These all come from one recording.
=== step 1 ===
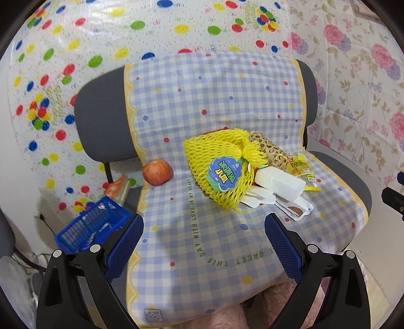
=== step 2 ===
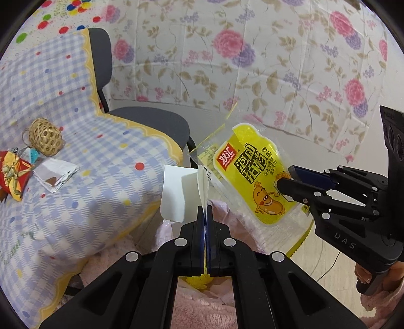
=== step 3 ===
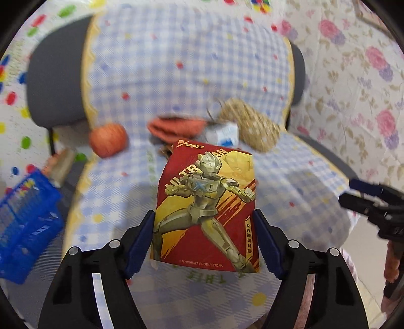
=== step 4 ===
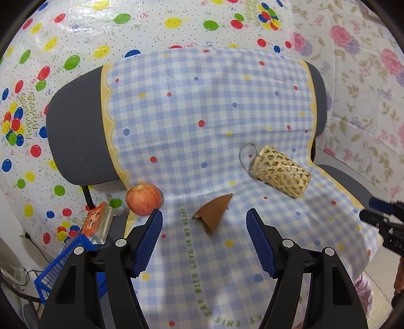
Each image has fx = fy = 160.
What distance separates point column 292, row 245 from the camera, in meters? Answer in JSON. {"value_m": 0.07}
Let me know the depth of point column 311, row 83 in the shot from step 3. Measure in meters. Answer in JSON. {"value_m": 0.50}
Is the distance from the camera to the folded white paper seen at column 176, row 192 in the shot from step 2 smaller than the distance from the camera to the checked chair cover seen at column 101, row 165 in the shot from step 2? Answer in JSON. {"value": true}
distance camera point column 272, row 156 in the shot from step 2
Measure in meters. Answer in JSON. {"value_m": 0.16}
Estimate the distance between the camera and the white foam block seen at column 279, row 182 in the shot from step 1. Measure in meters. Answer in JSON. {"value_m": 0.29}
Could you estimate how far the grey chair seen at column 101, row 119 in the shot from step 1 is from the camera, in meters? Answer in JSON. {"value_m": 0.35}
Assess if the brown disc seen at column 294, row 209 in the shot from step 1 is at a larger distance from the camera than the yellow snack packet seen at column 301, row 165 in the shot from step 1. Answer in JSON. {"value": false}
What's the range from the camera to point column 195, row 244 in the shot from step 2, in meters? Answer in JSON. {"value_m": 0.08}
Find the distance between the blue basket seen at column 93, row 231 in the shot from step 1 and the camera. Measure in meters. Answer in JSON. {"value_m": 0.27}
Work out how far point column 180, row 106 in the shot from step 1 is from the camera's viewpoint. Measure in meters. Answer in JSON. {"value_m": 0.38}
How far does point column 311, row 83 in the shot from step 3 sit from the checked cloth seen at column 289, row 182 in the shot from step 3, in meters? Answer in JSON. {"value_m": 0.60}
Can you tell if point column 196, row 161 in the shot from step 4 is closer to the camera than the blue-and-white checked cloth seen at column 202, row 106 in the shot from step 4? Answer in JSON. {"value": false}
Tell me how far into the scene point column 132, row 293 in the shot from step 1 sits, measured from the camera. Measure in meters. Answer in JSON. {"value_m": 0.18}
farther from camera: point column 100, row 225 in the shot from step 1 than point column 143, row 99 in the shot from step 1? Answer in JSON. {"value": false}
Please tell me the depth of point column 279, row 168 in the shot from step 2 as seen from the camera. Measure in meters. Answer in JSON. {"value_m": 0.15}
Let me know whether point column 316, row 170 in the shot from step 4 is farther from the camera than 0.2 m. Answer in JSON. {"value": true}
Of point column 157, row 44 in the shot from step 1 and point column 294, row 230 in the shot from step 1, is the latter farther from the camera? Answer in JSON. {"value": false}
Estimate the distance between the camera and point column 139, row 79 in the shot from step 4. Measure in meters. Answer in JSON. {"value_m": 0.26}
